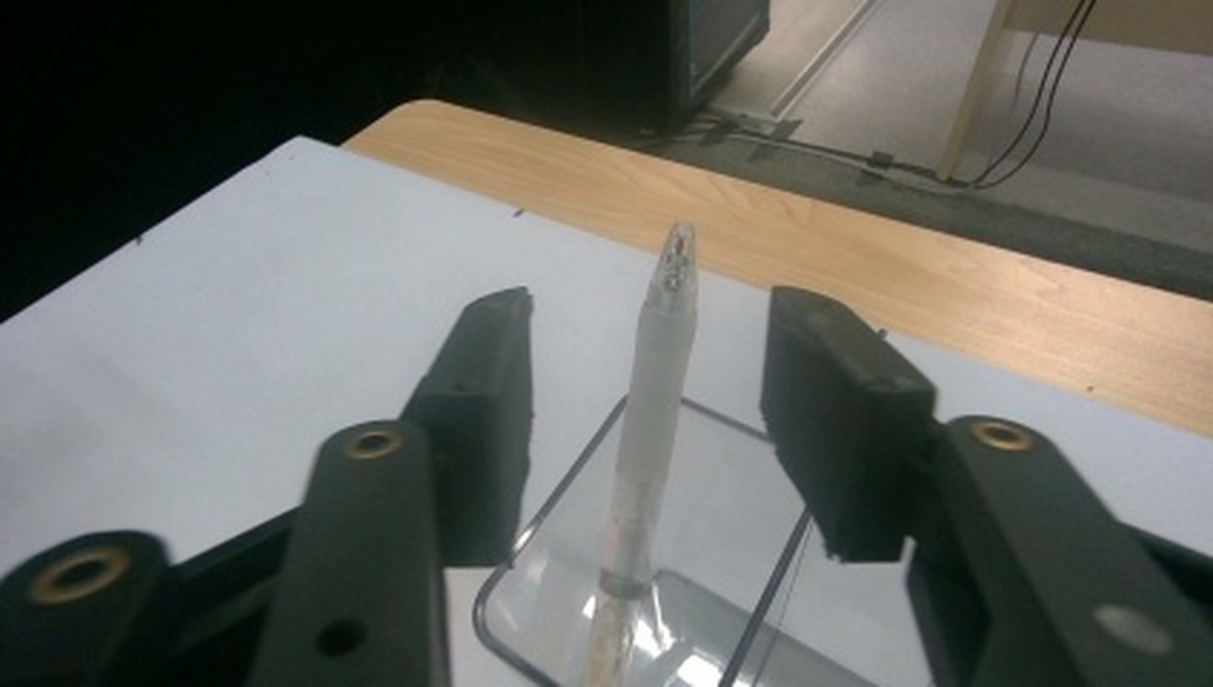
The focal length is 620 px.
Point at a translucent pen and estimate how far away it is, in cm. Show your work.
Position in the image: (656, 430)
Opposite edges: (619, 451), (667, 459)
Span in pixels = √((667 − 619)² + (459 − 451)²) = 49 px
Physical span ≈ 1.0 cm
Distance = focal length × physical span / span in pixels = 620 × 1.0 / 49 = 12.7 cm
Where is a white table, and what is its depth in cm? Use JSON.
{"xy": [213, 313], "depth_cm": 32.4}
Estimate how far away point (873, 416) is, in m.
0.07
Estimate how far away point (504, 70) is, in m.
1.35
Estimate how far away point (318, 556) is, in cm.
5.5
